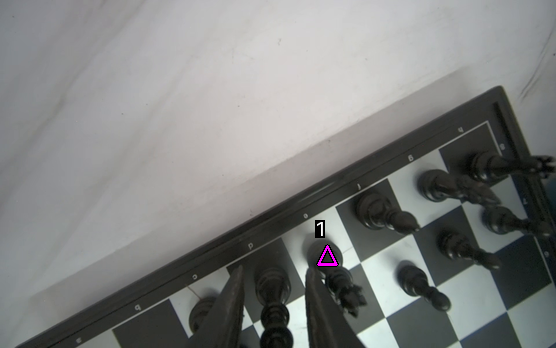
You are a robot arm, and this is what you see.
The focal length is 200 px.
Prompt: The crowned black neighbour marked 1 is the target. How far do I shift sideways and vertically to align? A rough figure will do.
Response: Right by 28 millimetres; up by 2 millimetres.

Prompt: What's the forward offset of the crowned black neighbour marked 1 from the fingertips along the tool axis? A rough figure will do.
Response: About 12 millimetres.

